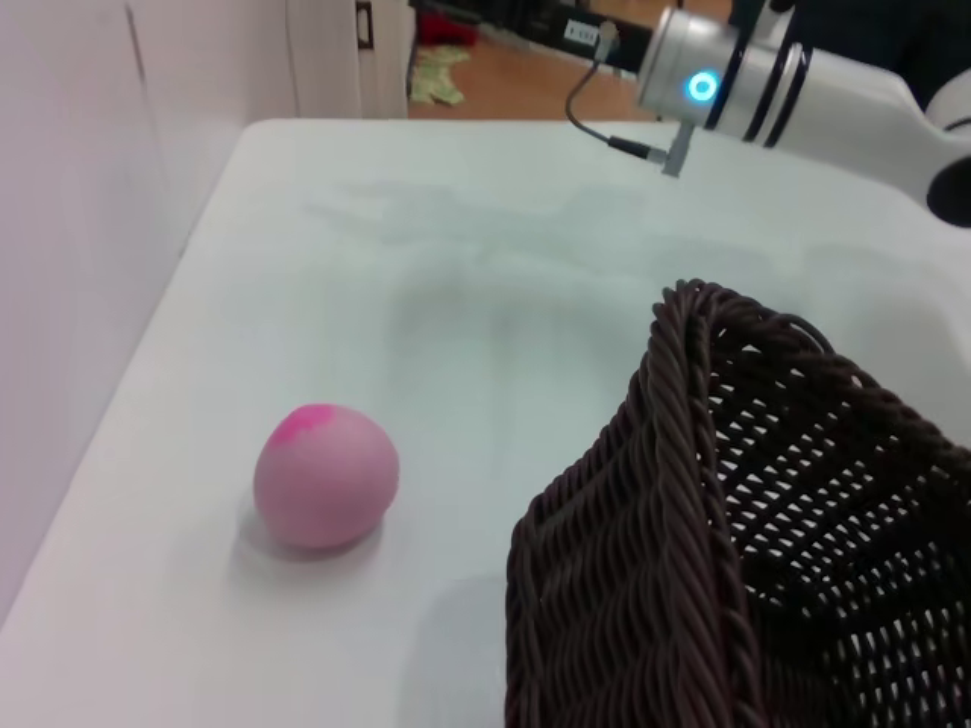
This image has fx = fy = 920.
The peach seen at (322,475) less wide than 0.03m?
No
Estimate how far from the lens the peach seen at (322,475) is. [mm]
About 397mm
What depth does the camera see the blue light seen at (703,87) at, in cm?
About 47.7cm
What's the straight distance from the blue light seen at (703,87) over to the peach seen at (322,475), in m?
About 0.275m
